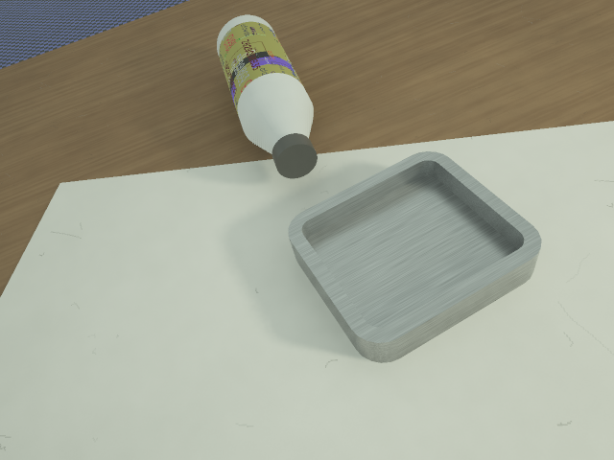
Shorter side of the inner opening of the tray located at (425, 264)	90mm
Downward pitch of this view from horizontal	49 deg
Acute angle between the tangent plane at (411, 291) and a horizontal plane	0 deg
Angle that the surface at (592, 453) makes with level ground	0 deg
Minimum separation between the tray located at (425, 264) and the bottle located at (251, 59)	37mm
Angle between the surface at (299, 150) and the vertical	0 deg
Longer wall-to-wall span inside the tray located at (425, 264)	103mm
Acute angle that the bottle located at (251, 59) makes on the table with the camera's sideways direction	74 deg
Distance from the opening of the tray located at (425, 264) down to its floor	15mm
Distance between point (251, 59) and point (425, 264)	215mm
